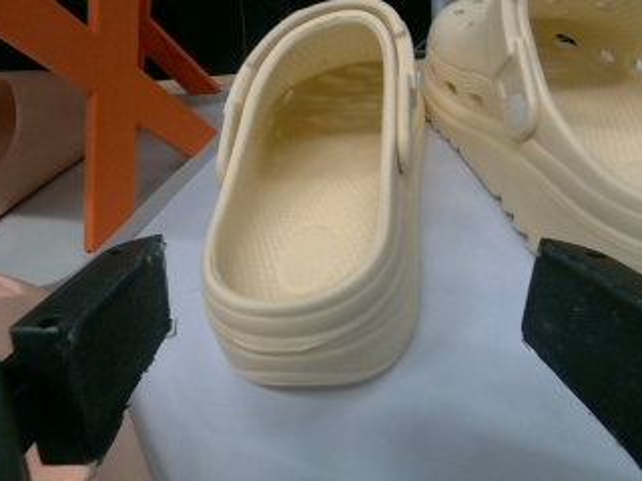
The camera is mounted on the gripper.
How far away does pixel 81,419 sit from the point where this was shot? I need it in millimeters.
64mm.
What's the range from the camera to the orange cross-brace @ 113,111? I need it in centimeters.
25cm.
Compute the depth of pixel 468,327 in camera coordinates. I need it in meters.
0.18m.
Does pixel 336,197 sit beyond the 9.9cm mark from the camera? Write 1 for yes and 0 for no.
1
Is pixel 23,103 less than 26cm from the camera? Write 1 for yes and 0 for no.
0
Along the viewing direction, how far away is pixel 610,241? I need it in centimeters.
16cm.
